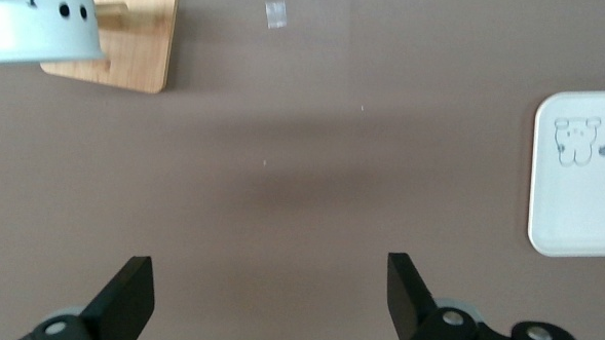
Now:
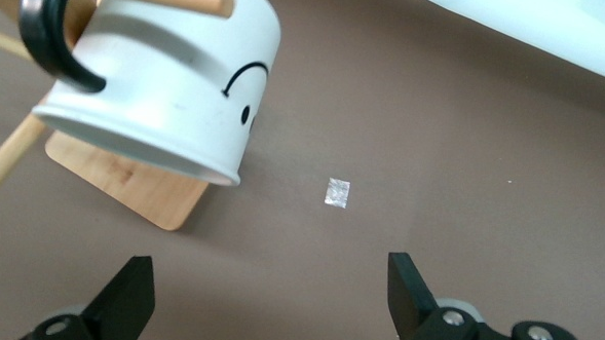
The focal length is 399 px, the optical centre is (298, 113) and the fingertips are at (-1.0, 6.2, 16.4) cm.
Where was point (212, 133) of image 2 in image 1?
[38, 34]
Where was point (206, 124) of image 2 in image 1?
[30, 30]
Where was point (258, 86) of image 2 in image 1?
out of view
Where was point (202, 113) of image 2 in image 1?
[23, 25]
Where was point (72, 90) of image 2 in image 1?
out of view
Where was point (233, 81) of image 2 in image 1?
out of view
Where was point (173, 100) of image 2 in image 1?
out of view
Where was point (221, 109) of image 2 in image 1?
[35, 17]
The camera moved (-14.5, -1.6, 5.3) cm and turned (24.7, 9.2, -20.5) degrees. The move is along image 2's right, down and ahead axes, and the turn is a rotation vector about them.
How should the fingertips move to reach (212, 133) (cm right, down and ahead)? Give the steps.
Match in image 1: (38, 34)
Lens distortion: small
Without the rotation = (38, 34) rotated by (-24.7, -9.2, 20.5) degrees = (-31, 100)
Disparity in x = -31 − 212 = -243 px
Pixels from centre = -31 − 298 = -329 px
Depth = (focal length × move right − pixels from centre × move ahead) ÷ disparity = (399 × (-14.5) − (-329) × 5.3) ÷ (-243) = (-5785.5 − (-1743.7)) ÷ (-243) = -4041.8 ÷ (-243) = 16.6 cm
Right of the camera = (x − centre x) × depth ÷ focal length = (212 − 298) × 16.6 ÷ 399 = -3.6 cm
Down from the camera = (y − centre y) × depth ÷ focal length = (133 − 113) × 16.6 ÷ 399 = 0.8 cm
From the fingertips = (right, down, depth) − fingertips = (-3.6, 0.8, 16.6) − (-1.0, 6.2, 16.4) = (-2.6, -5.4, 0.2) cm
Is that point where the fingertips would close? no
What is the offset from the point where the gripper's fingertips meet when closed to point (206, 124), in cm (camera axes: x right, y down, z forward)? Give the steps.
Match in image 1: (30, 30)
Lens distortion: small
Without the rotation = (30, 30) rotated by (-24.7, -9.2, 20.5) degrees = (-36, 93)
Disparity in x = -36 − 206 = -242 px
Pixels from centre = -36 − 298 = -334 px
Depth = (focal length × move right − pixels from centre × move ahead) ÷ disparity = (399 × (-14.5) − (-334) × 5.3) ÷ (-242) = (-5785.5 − (-1770.2)) ÷ (-242) = -4015.3 ÷ (-242) = 16.6 cm
Right of the camera = (x − centre x) × depth ÷ focal length = (206 − 298) × 16.6 ÷ 399 = -3.8 cm
Down from the camera = (y − centre y) × depth ÷ focal length = (124 − 113) × 16.6 ÷ 399 = 0.5 cm
From the fingertips = (right, down, depth) − fingertips = (-3.8, 0.5, 16.6) − (-1.0, 6.2, 16.4) = (-2.8, -5.7, 0.2) cm
Is that point where the fingertips would close? no
